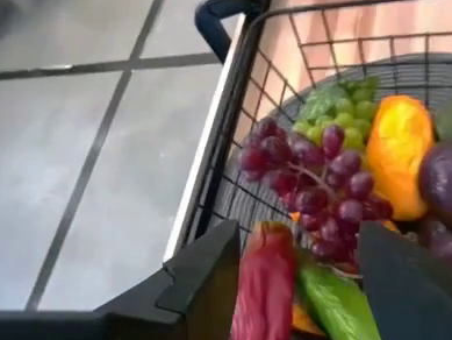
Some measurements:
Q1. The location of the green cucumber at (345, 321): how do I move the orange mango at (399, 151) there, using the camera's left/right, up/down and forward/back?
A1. Left: 5.5 centimeters, down: 9.7 centimeters, back: 7.8 centimeters

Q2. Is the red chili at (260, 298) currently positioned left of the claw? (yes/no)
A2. Yes

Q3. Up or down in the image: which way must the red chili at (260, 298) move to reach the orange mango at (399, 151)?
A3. Up

